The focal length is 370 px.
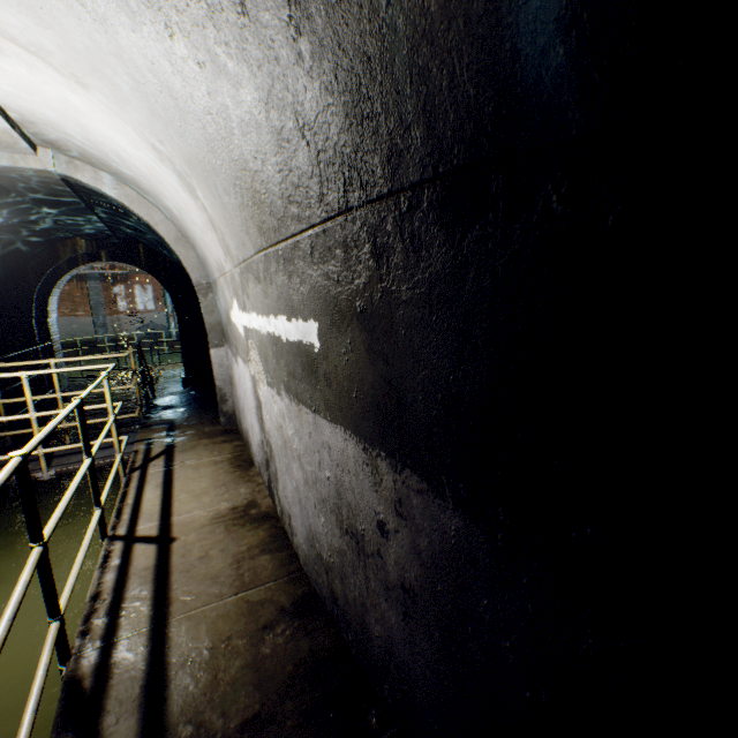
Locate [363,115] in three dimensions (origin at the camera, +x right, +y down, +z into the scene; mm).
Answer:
(-14, -689, 1005)

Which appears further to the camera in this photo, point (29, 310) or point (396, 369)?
point (29, 310)

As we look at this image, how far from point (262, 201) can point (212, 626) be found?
8.19 feet

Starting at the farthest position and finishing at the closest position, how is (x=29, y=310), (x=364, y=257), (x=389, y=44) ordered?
(x=29, y=310) > (x=364, y=257) > (x=389, y=44)

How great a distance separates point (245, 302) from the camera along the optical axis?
323 centimetres

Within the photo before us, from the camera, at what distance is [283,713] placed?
1784 mm

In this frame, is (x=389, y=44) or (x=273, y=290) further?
(x=273, y=290)

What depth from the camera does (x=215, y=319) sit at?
562 centimetres

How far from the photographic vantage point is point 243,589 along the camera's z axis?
2.55 m

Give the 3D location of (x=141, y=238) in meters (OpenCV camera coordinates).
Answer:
(-5.91, -3.40, 9.58)

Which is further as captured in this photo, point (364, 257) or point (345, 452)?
point (345, 452)

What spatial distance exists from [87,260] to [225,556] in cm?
1116

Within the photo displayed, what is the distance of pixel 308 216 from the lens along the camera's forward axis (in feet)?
4.90

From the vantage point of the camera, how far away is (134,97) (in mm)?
2301

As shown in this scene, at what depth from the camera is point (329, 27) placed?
0.94m

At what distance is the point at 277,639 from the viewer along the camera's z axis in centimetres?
217

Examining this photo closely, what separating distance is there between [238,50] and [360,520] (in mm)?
1918

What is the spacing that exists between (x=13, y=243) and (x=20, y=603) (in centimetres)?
1114

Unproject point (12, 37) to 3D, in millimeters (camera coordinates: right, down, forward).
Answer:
(-2327, -2162, 2406)

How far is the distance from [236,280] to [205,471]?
7.85ft

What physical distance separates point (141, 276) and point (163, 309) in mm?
2364

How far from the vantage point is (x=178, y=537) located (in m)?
3.15

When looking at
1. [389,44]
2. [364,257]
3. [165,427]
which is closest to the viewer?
[389,44]
